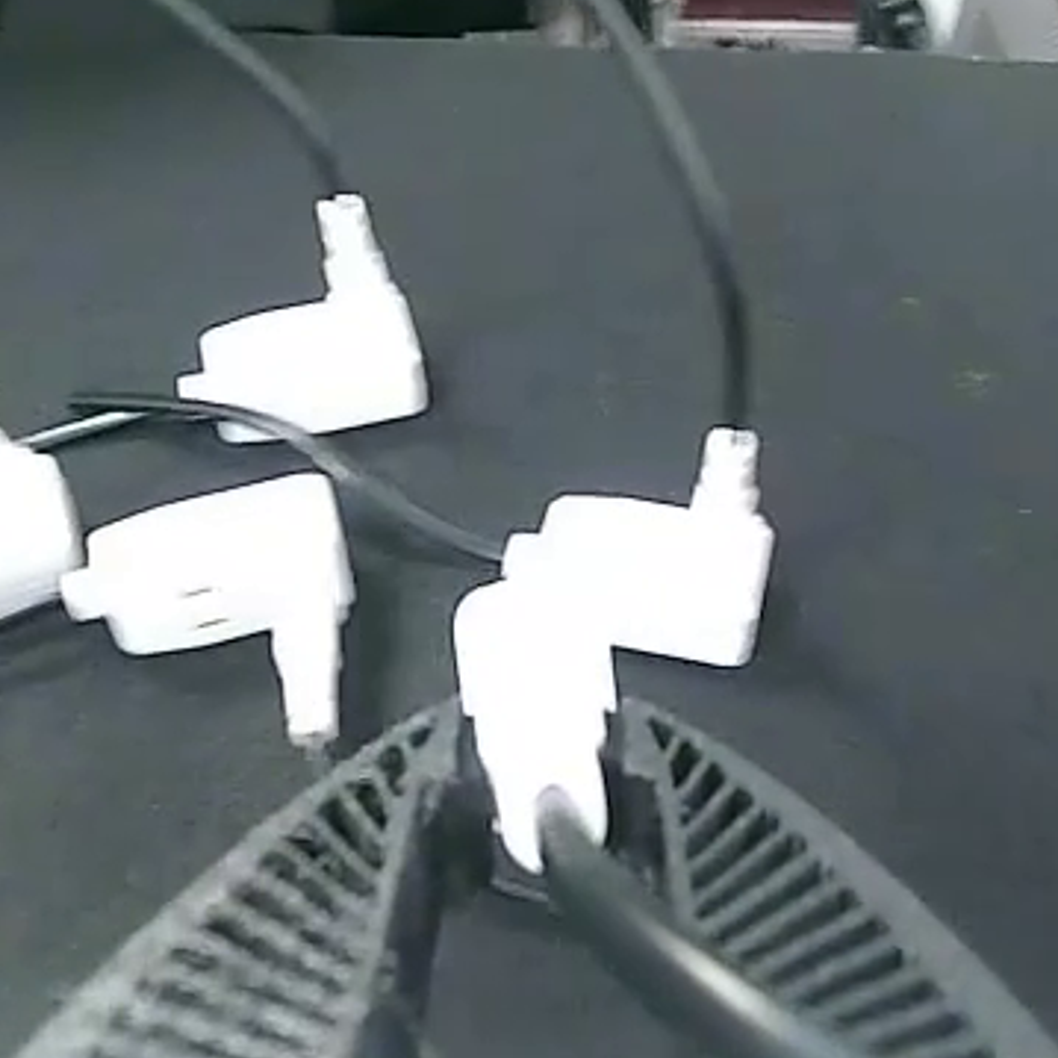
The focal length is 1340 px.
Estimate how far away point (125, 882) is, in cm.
25.4
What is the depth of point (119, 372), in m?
0.329
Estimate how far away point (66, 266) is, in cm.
35.0
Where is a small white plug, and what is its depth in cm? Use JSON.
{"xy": [673, 576], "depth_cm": 28.3}
